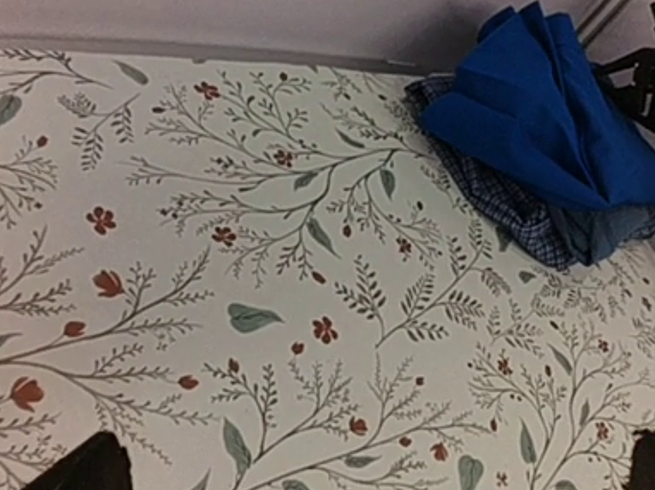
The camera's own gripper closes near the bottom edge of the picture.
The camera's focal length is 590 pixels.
What is the separation between the fingertips and the royal-blue garment near <526, 110>? -> The distance from the fingertips to the royal-blue garment near <526, 110> is 399 mm.
What forward advance puts the fingertips level with the blue cloth near <557, 236>? -> Along the tool axis, the blue cloth near <557, 236> sits beyond the tool tip by 358 mm.
Left or right: where is the blue cloth near <557, 236> relative to the jaws? -> Relative to the end effector, the blue cloth near <557, 236> falls on the right.
